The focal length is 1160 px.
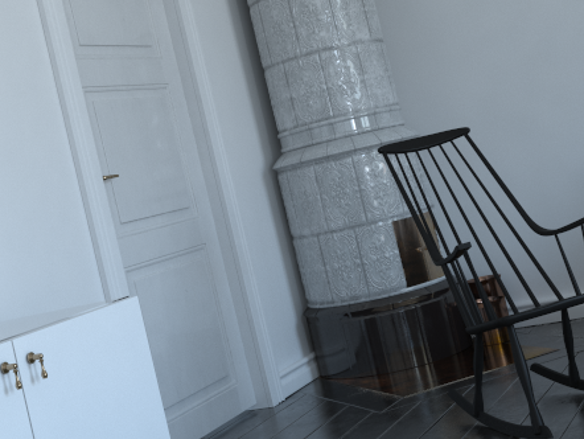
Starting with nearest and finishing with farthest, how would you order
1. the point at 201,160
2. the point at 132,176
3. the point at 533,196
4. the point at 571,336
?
the point at 571,336
the point at 132,176
the point at 201,160
the point at 533,196

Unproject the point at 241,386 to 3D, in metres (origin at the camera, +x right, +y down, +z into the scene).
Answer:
(-0.23, 0.73, 5.12)

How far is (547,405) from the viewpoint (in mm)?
4110

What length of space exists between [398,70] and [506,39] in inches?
22.2

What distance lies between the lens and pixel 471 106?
5759mm

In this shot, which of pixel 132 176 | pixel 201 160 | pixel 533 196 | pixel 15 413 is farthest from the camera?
pixel 533 196

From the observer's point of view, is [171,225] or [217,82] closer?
[171,225]

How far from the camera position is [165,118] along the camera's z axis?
196 inches

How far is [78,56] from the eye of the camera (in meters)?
4.46

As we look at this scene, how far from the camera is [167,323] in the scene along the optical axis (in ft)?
15.3

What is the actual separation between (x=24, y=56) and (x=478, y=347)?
6.13 feet

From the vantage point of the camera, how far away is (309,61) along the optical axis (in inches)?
212

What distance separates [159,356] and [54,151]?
96cm

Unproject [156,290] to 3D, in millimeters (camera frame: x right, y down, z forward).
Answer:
(-543, 281, 4651)

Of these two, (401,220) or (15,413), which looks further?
(401,220)

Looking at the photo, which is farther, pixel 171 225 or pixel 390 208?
pixel 390 208

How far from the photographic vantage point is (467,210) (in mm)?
5834

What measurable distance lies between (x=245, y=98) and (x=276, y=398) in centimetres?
144

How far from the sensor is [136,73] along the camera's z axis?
4832 millimetres

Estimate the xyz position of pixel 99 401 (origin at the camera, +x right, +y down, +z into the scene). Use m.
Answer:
(-0.52, 0.49, 3.14)

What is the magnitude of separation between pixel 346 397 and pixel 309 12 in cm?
176

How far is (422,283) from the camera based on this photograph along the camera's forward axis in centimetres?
542

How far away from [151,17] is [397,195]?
1.39 meters
